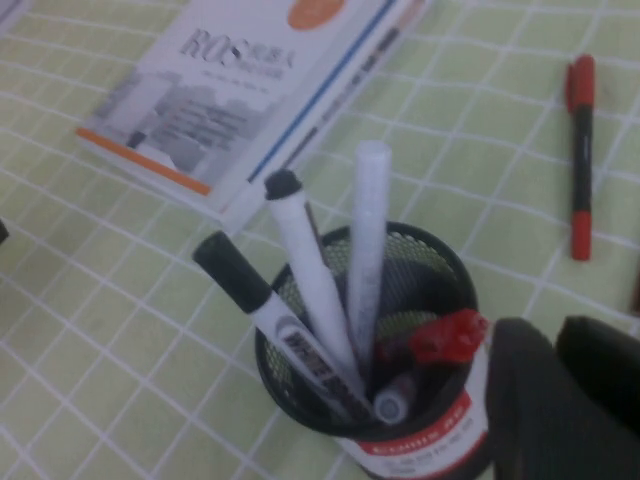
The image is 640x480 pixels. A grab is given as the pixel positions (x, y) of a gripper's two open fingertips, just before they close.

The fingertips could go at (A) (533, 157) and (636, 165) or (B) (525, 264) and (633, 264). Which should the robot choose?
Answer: A

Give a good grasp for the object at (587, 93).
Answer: [[553, 153], [614, 149]]

